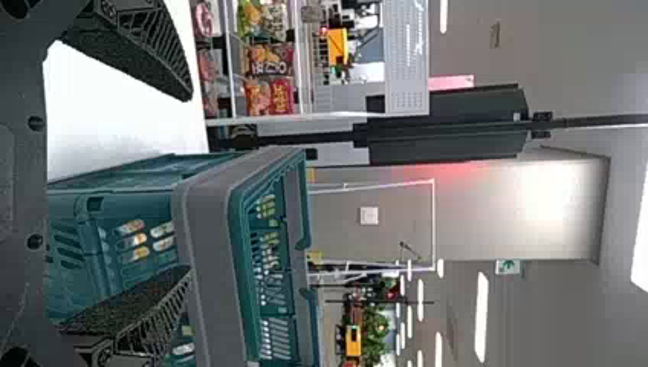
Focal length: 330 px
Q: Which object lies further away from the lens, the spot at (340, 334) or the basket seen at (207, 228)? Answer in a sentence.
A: My answer is the spot at (340, 334).
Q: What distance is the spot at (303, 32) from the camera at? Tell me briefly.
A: About 1.41 meters from the camera.
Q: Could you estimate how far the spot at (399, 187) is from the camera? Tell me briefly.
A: Depth: 2.32 meters.
